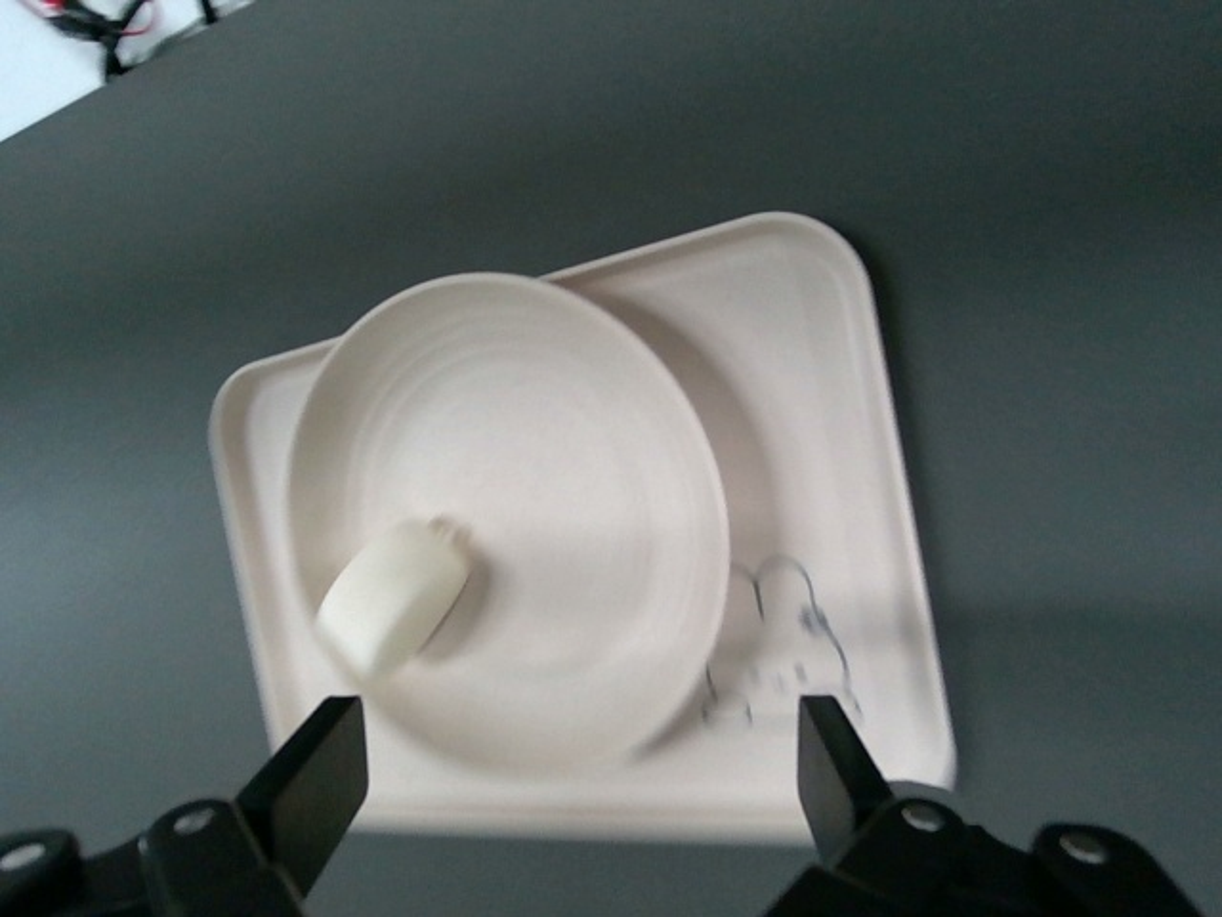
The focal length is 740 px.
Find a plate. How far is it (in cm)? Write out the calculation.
Pixel: (485, 402)
Opposite edges: (507, 276), (507, 768)
Span in pixels = 768 − 276 = 492 px
Physical span ≈ 20.4 cm
Depth = focal length × physical span ÷ span in pixels = 740 × 20.4 ÷ 492 = 30.7 cm
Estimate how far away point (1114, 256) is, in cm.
22.8
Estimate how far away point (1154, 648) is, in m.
0.234
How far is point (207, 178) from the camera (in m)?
0.354
